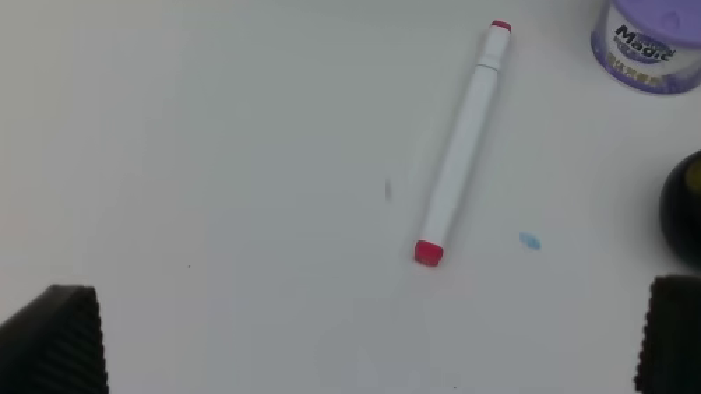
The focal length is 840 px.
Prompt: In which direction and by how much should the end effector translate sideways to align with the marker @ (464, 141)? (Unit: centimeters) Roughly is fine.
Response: Right: 7 cm.

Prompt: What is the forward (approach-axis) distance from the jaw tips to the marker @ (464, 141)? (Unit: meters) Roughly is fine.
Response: ~0.39 m.

